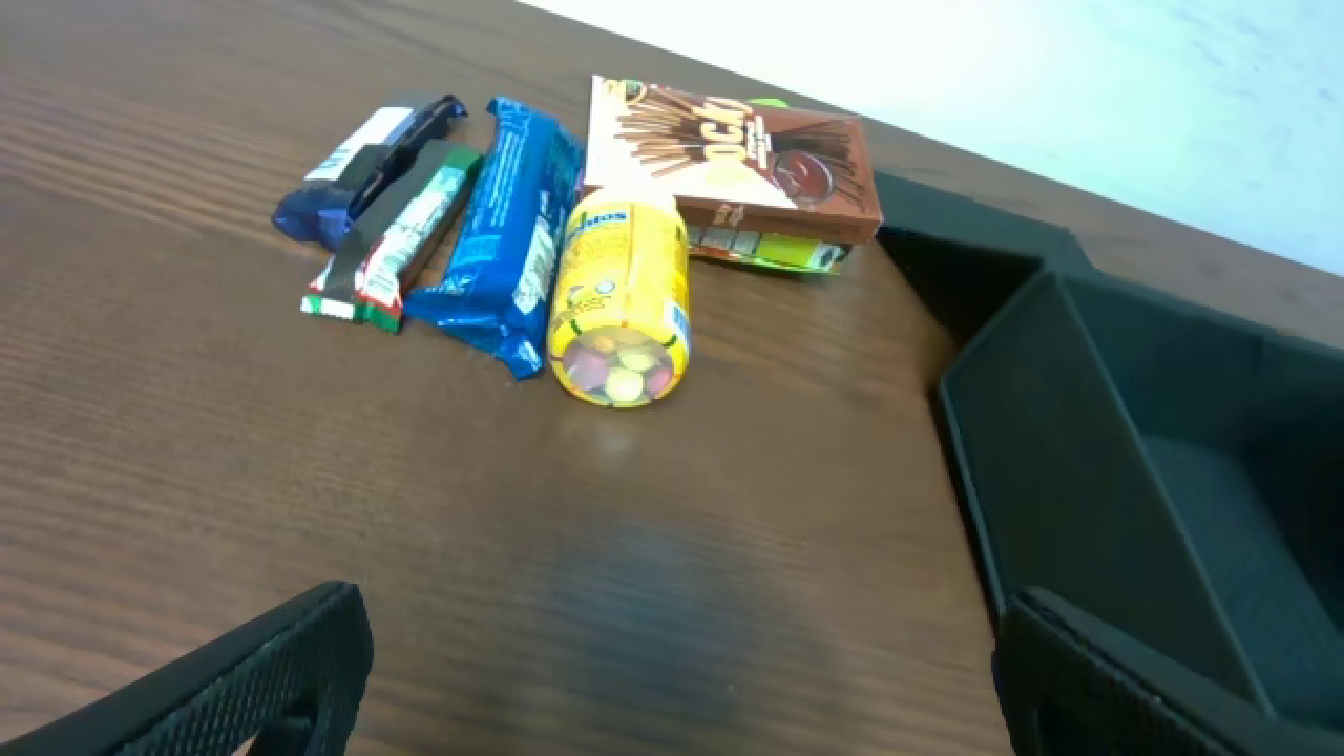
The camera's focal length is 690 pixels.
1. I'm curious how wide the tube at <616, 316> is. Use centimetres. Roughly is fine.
5 centimetres
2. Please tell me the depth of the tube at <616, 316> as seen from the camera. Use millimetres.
254 millimetres
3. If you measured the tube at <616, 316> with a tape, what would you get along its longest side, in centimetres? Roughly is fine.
10 centimetres
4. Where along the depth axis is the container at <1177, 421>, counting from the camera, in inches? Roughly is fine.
14 inches
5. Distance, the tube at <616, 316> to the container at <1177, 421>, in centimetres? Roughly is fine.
31 centimetres
